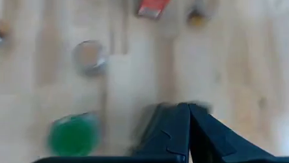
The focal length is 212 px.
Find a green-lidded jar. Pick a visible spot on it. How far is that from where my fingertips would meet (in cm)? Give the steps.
Where the fingertips would meet: pixel (188, 111), depth ≈ 10.9 cm
Green-lidded jar: pixel (74, 135), depth ≈ 20.0 cm
Forward = object depth − fingertip depth = 20.0 − 10.9 = 9.1 cm
Right of the fingertips ≈ -10.0 cm
Down from the fingertips ≈ 3.8 cm
Straight-line distance = √(forward² + right² + down²) = √(9.1² + (-10.0)² + 3.8²) = 14.0 cm
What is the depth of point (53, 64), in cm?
30.5
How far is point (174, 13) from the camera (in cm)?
37.4
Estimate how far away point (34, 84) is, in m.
0.29
